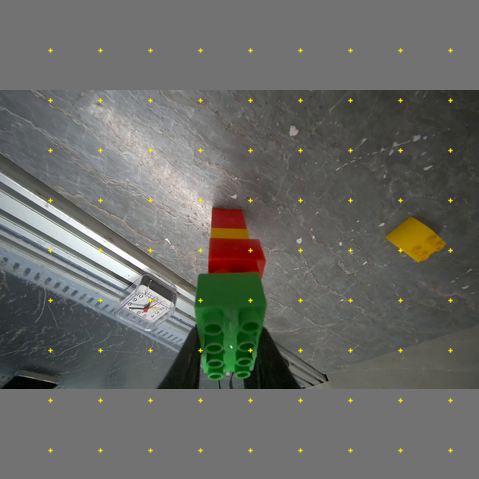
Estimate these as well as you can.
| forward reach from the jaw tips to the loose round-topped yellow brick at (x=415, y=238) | 0.113 m. |
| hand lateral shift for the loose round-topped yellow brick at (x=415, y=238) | 0.211 m right. |
